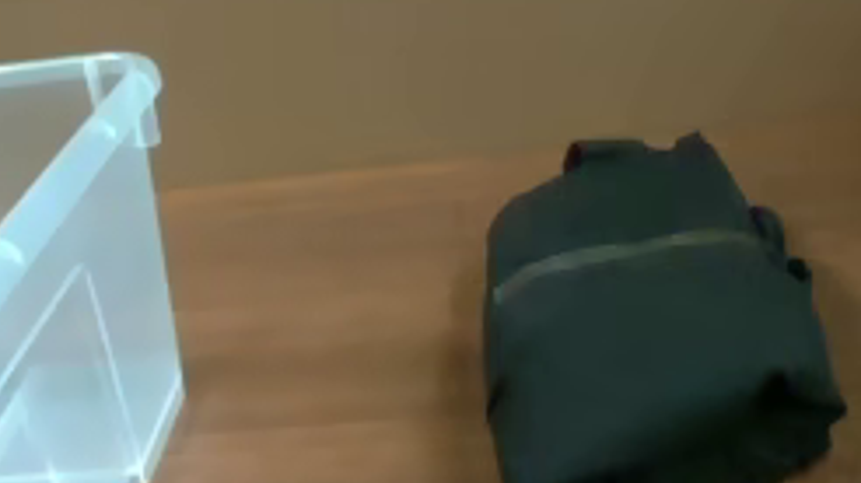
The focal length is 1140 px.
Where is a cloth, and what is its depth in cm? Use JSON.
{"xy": [663, 390], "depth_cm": 32.1}
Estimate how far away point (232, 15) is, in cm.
60.4
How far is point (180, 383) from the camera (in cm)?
45.0
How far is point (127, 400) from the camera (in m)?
0.39
